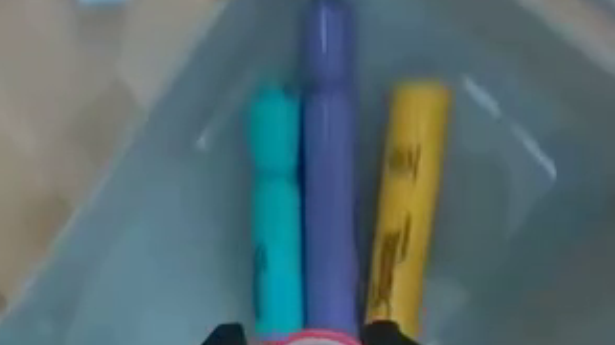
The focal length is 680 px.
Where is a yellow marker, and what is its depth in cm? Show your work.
Position in the image: (419, 105)
Endpoints: (379, 202), (433, 210)
Span in the image = √((433 − 379)² + (210 − 202)²) = 55 px
Actual span ≈ 1.7 cm
Distance = focal length × actual span / span in the image = 680 × 1.7 / 55 = 21.0 cm
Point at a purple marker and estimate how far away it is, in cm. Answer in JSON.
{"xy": [327, 40], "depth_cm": 21.1}
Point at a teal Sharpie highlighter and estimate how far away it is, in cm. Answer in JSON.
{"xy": [277, 105], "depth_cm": 21.3}
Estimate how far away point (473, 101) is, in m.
0.221
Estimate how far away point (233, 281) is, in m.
0.241
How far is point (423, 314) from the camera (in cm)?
23.3
